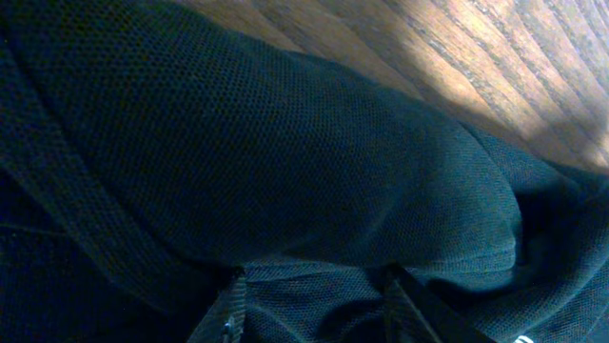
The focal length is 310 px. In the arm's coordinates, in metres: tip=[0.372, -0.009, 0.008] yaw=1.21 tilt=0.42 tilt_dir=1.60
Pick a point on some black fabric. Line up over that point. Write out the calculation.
Black fabric: pixel (286, 143)
Spot straight below the gripper: (299, 274)
Gap right in the image: about -0.007 m
Gap up in the image: about 0.044 m
Image right, in the arm's axes = (cos(yaw), sin(yaw)) = (cos(1.21), sin(1.21)) = (0.353, 0.936)
Image up, in the arm's axes = (-sin(yaw), cos(yaw)) = (-0.936, 0.353)
Move = gap right * image right + gap up * image up = -0.007 * (0.353, 0.936) + 0.044 * (-0.936, 0.353) = (-0.044, 0.009) m
New position = tip + move = (0.372, -0.009) + (-0.044, 0.009) = (0.328, 0.000) m
Length of the move = sqrt((-0.044)^2 + 0.009^2) = 0.045 m
Already lined up (within 0.02 m)? 0.045 >= 0.02, so no
